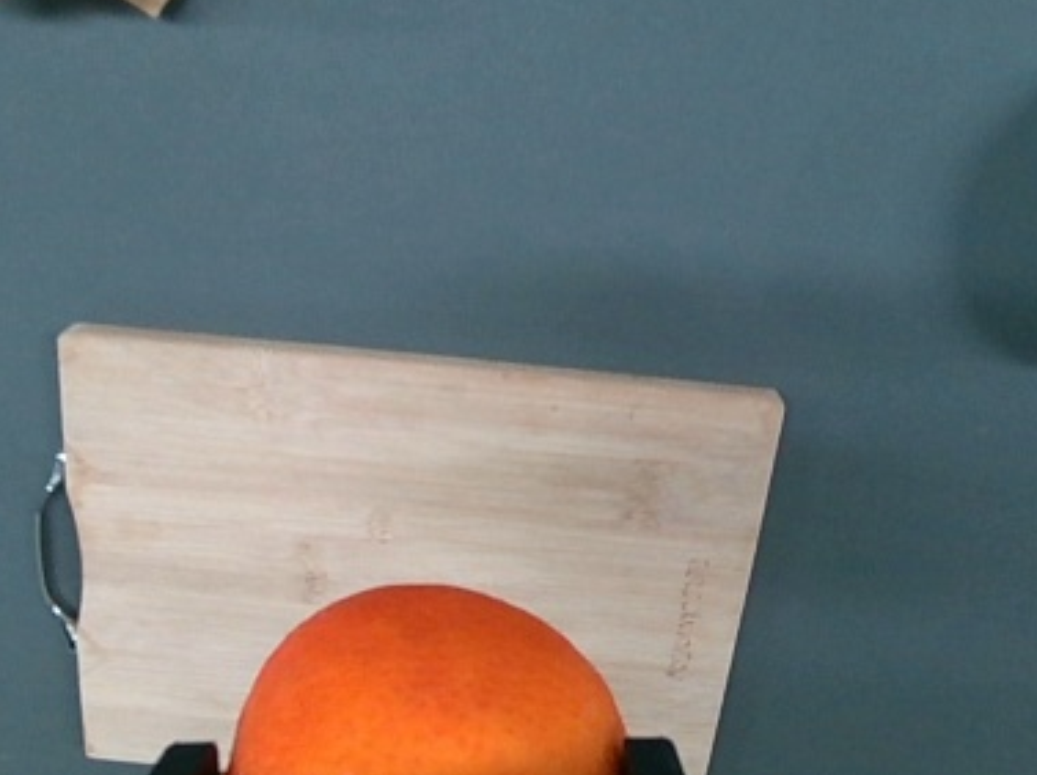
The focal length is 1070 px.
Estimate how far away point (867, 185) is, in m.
0.462
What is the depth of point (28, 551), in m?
0.533
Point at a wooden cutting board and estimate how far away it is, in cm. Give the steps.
Position in the image: (251, 482)
Edge pixels: (80, 540), (743, 599)
Size in the image = √((743 − 80)² + (599 − 540)²) = 666 px
Real size ≈ 32.4 cm
Depth = focal length × real size / size in the image = 1070 × 32.4 / 666 = 52.1 cm
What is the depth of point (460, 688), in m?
0.146
